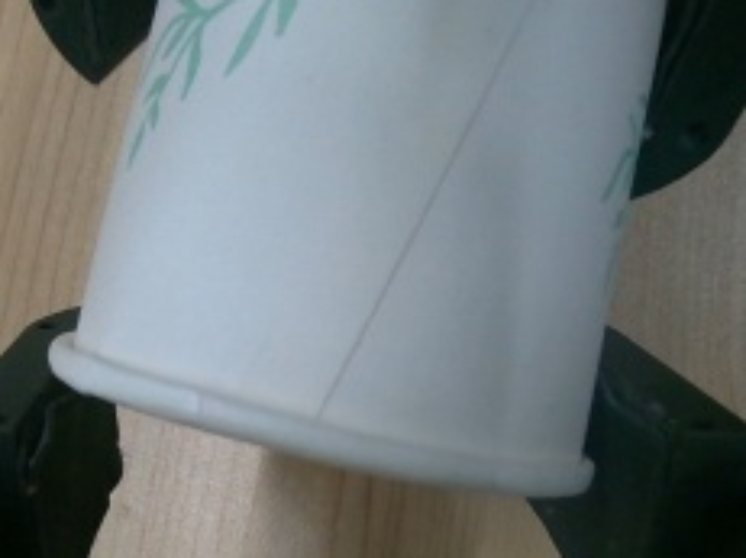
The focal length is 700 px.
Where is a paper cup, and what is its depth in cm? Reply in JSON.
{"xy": [343, 311], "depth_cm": 6.1}
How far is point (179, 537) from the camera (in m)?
0.14
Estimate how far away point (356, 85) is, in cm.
5.9
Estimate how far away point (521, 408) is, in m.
0.06
